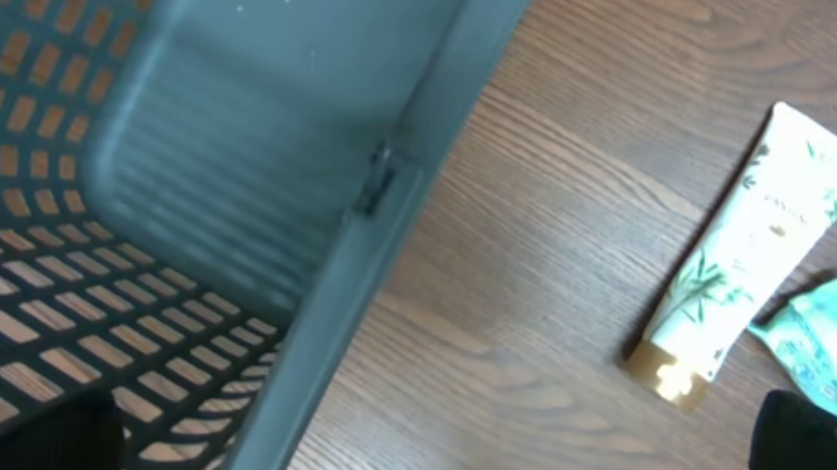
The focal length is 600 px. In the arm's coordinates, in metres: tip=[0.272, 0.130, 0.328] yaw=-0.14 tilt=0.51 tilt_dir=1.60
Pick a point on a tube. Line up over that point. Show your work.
Tube: pixel (757, 248)
Where the gripper would land: (471, 283)
Error right in the image: about 0.184 m
Error up in the image: about 0.028 m
Image right, in the arm's axes = (cos(yaw), sin(yaw)) = (cos(-0.14), sin(-0.14)) = (0.990, -0.140)
Image up, in the arm's axes = (-sin(yaw), cos(yaw)) = (0.140, 0.990)
Move = error right * image right + error up * image up = 0.184 * (0.990, -0.140) + 0.028 * (0.140, 0.990) = (0.186, 0.002) m
Goal = tip + move = (0.272, 0.130) + (0.186, 0.002) = (0.458, 0.132) m
Distance to move = sqrt(0.186^2 + 0.002^2) = 0.186 m
Already lined up (within 0.02 m)? 0.186 >= 0.02, so no
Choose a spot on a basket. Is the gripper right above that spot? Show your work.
Basket: pixel (298, 120)
Where the gripper would land: (471, 283)
Error right in the image: about -0.132 m
Error up in the image: about 0.120 m
Image right, in the arm's axes = (cos(yaw), sin(yaw)) = (cos(-0.14), sin(-0.14)) = (0.990, -0.140)
Image up, in the arm's axes = (-sin(yaw), cos(yaw)) = (0.140, 0.990)
Move = error right * image right + error up * image up = -0.132 * (0.990, -0.140) + 0.120 * (0.140, 0.990) = (-0.114, 0.137) m
Goal = tip + move = (0.272, 0.130) + (-0.114, 0.137) = (0.158, 0.267) m
Distance to move = sqrt((-0.114)^2 + 0.137^2) = 0.178 m
Lined up (within 0.02 m)? 0.178 >= 0.02, so no
